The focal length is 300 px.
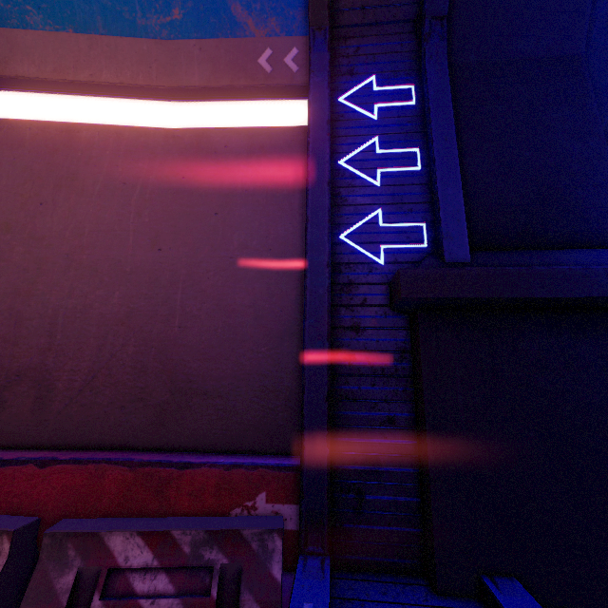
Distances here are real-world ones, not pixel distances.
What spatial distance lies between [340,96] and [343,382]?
5.31 m

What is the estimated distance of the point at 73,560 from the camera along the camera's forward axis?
310cm

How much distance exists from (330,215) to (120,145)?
4809 millimetres

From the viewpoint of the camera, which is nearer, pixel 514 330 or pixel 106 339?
pixel 514 330

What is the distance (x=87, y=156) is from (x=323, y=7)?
5.41 metres

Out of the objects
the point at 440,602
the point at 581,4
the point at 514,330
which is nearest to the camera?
the point at 440,602

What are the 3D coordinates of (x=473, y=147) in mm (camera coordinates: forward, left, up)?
(5355, -2987, 2753)

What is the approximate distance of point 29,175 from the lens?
19.9 feet

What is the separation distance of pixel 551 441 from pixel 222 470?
4.33 metres

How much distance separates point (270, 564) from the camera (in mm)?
3213

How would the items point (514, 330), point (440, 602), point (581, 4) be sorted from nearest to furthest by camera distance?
point (440, 602) < point (514, 330) < point (581, 4)

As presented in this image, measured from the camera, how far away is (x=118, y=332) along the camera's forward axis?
5441mm

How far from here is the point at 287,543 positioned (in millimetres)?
4086

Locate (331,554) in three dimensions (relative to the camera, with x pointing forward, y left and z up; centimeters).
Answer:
(385, -34, -317)

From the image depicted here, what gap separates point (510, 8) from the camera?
5.57 meters

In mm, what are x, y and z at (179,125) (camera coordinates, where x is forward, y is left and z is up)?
(6918, 2843, 4053)

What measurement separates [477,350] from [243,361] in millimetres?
3604

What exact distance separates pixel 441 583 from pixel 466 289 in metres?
3.55

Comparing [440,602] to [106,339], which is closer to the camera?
[440,602]

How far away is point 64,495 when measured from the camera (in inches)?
170

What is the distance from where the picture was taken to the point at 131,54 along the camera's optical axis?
6.26 m

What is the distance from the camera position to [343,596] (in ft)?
11.4

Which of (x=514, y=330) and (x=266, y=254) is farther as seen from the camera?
(x=266, y=254)
